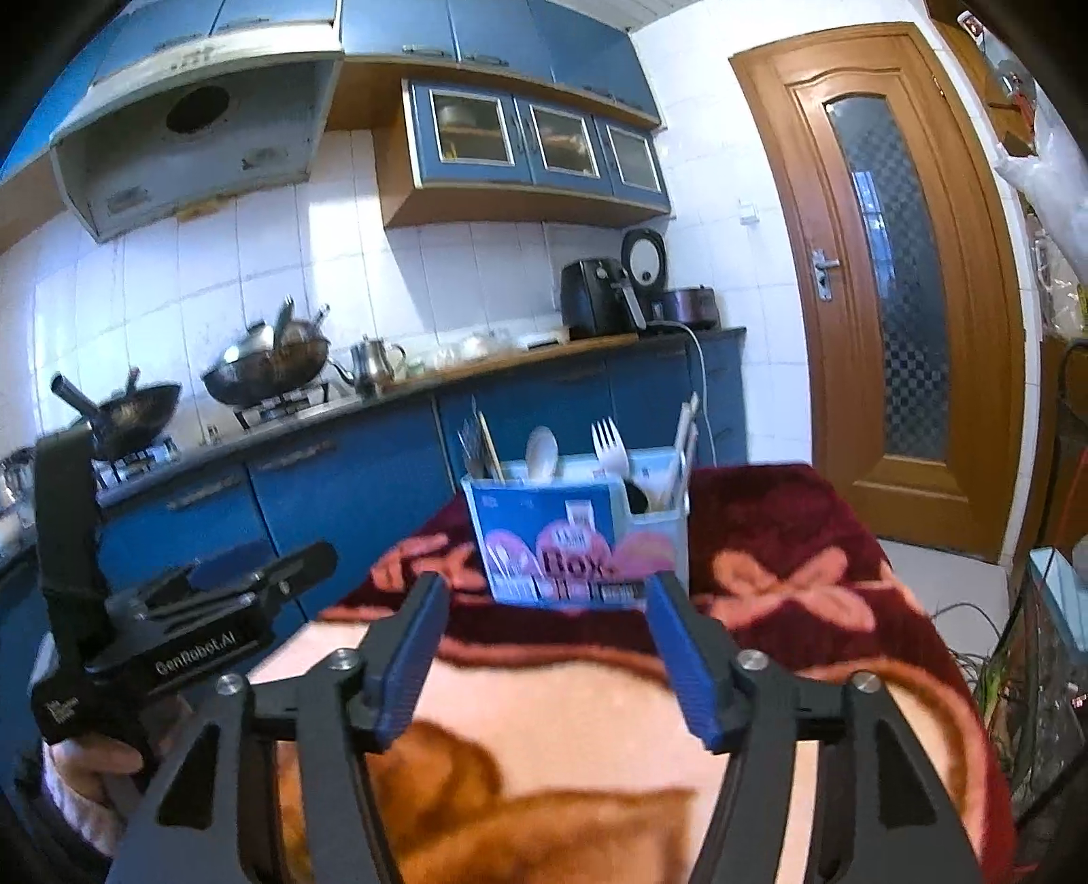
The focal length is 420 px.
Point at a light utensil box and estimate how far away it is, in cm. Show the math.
Pixel: (564, 541)
Edge pixels: (475, 532), (687, 532)
Span in pixels = 687 − 475 = 212 px
True span ≈ 18.3 cm
Depth = focal length × true span / span in pixels = 420 × 18.3 / 212 = 36.3 cm
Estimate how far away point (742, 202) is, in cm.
121.3
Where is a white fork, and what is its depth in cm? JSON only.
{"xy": [610, 449], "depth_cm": 36.8}
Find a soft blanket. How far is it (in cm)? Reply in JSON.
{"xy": [549, 759], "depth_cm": 20.4}
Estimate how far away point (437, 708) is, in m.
0.258
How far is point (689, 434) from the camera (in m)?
0.346
